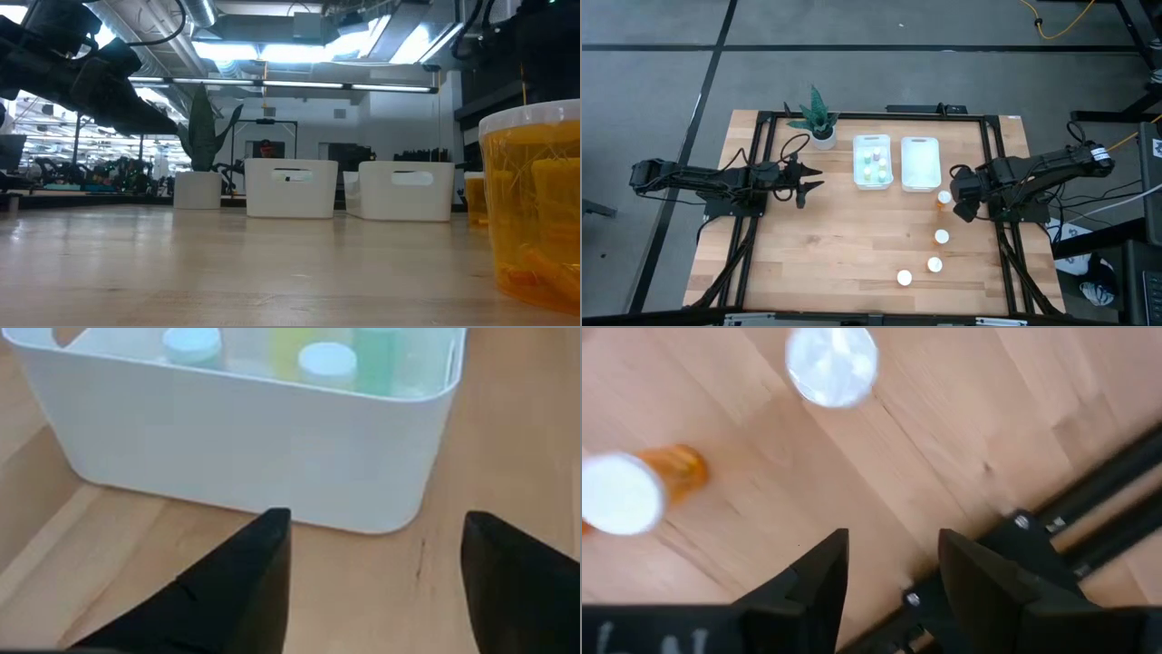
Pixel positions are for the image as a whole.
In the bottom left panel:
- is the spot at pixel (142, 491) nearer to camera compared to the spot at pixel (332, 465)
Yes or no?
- No.
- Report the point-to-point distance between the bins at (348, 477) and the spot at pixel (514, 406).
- 153 mm.
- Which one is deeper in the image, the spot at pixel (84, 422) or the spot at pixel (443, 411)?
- The spot at pixel (84, 422).
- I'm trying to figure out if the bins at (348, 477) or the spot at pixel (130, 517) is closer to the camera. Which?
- The bins at (348, 477).
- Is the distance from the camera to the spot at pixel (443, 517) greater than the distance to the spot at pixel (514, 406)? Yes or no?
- No.
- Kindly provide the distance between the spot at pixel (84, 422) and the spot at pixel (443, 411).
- 154 mm.
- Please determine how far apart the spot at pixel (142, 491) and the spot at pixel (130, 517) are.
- 17 mm.
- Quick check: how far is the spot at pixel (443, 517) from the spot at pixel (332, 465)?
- 70 mm.
